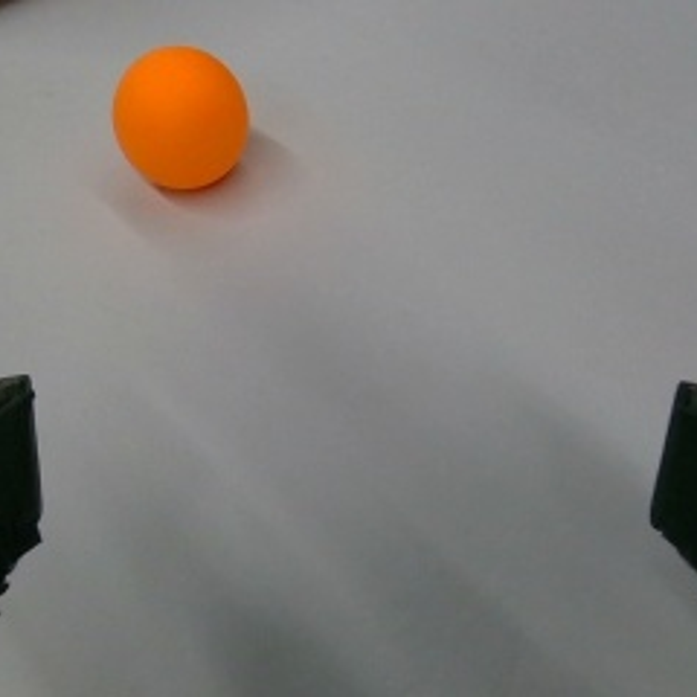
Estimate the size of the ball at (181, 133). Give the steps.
True span ≈ 3.9 cm
Edges: (181, 47), (181, 190)
Span in pixels = 190 - 47 = 143 px
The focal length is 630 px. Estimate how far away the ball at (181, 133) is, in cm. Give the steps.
Depth = focal length * true span / span in pixels = 630 * 3.9 / 143 = 17.2 cm
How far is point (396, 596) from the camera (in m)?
0.126
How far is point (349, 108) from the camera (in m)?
0.220
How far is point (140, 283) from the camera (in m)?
0.179
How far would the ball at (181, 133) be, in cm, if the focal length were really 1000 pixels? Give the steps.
Depth = focal length * true span / span in pixels = 1000 * 3.9 / 143 = 27.3 cm
